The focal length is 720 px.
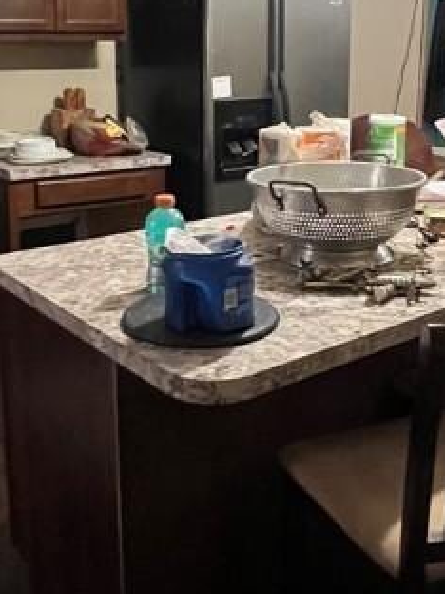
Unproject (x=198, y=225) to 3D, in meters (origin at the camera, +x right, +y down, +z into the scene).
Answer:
(-0.06, -0.18, 1.78)

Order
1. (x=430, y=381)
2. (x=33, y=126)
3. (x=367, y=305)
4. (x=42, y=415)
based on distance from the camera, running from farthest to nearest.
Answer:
(x=33, y=126), (x=42, y=415), (x=367, y=305), (x=430, y=381)

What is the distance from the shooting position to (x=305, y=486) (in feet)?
4.58

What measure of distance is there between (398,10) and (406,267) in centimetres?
375

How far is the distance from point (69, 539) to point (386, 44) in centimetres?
403

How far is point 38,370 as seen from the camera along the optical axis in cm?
162

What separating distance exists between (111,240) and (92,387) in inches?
19.1

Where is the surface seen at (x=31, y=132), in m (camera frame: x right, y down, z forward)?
(-0.91, -0.79, 3.37)

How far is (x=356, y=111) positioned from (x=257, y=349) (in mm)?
3902

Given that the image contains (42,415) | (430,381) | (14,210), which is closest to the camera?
(430,381)

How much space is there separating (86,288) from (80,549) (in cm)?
56

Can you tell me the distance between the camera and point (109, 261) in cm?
161

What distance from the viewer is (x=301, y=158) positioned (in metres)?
1.80

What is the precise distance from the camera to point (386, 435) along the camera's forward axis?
4.94 ft

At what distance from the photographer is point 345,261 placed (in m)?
1.52

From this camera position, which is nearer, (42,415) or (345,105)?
(42,415)

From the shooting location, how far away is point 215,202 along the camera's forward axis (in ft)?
10.8

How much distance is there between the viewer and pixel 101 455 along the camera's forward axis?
55.5 inches

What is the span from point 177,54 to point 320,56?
2.46 ft

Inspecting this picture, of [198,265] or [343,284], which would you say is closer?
[198,265]

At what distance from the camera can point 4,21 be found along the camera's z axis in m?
2.90

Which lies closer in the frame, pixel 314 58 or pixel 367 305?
pixel 367 305

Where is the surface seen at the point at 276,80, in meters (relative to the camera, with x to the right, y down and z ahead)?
(0.26, -1.02, 3.31)
